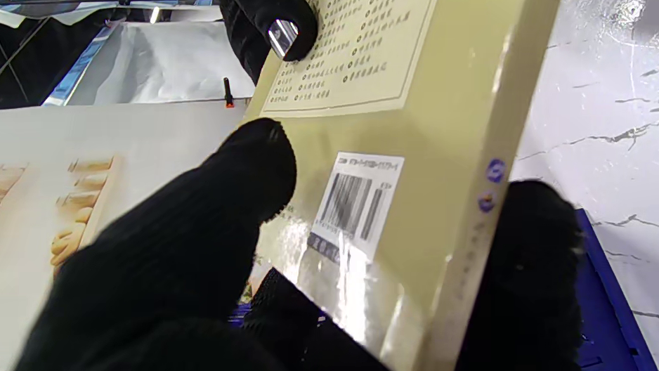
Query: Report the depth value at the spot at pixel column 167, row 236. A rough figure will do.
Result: Approx. 0.07 m.
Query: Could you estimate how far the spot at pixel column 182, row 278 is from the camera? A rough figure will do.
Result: Approx. 0.06 m.
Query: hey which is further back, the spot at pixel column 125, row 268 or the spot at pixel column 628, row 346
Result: The spot at pixel column 628, row 346.
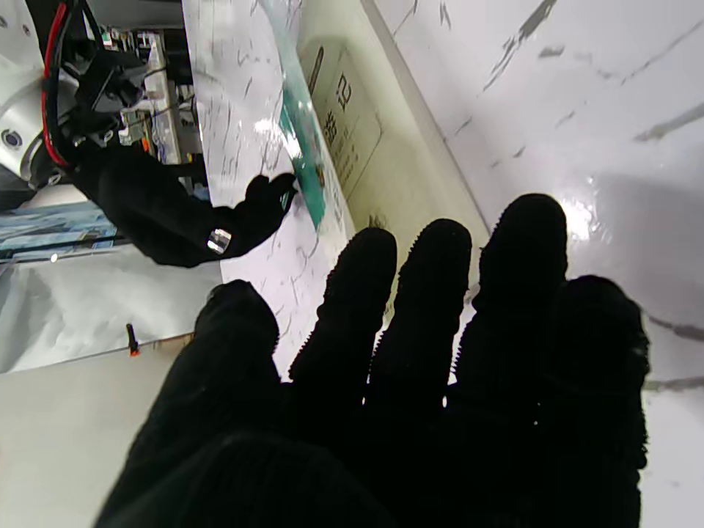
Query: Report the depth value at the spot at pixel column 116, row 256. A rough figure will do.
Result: Approx. 2.82 m.
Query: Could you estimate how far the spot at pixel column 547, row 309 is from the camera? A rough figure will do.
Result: Approx. 0.08 m.
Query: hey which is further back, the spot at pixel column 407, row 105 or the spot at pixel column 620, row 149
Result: The spot at pixel column 407, row 105.
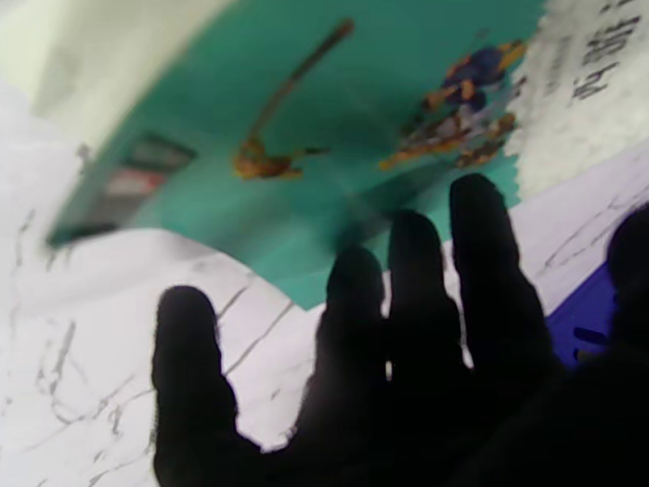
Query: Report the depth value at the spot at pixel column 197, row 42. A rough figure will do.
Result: Approx. 0.10 m.
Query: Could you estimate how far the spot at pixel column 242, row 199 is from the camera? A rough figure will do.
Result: Approx. 0.13 m.
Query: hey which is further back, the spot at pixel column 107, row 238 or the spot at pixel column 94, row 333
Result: The spot at pixel column 94, row 333.
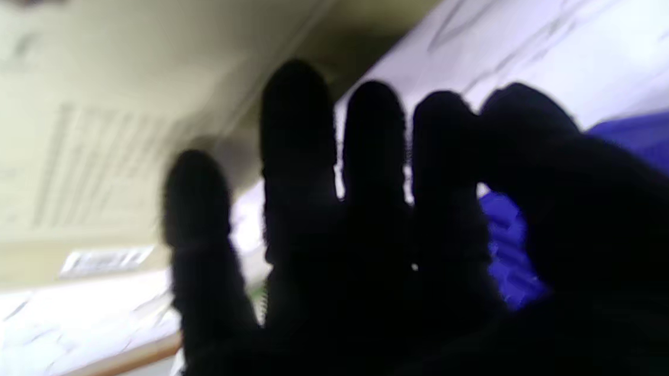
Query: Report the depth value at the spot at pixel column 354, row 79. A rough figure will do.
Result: Approx. 0.11 m.
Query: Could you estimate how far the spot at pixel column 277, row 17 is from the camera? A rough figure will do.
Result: Approx. 0.08 m.
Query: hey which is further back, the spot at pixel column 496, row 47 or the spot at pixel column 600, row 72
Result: The spot at pixel column 600, row 72.
